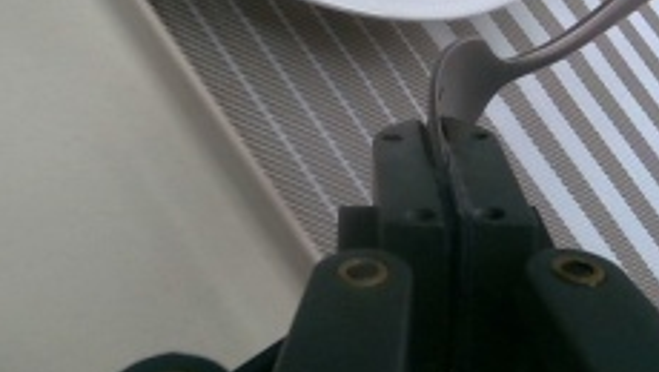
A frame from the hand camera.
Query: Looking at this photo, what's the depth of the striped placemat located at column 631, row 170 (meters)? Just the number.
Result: 0.25
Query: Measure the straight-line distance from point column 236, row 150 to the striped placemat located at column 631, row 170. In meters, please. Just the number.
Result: 0.17
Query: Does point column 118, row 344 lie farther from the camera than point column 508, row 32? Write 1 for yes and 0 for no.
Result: 0
